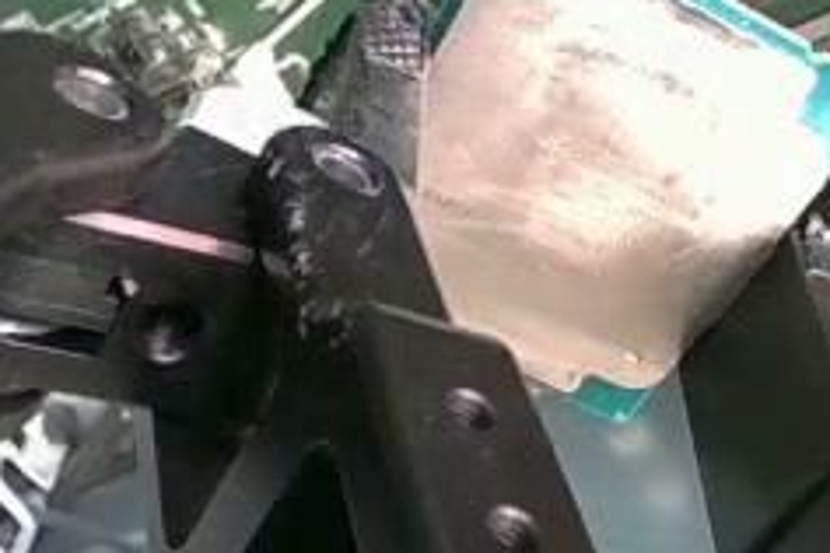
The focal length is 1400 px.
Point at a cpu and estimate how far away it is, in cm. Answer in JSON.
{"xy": [621, 187], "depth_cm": 14.4}
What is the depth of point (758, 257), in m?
0.149
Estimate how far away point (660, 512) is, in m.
0.290
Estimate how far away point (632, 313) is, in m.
0.153
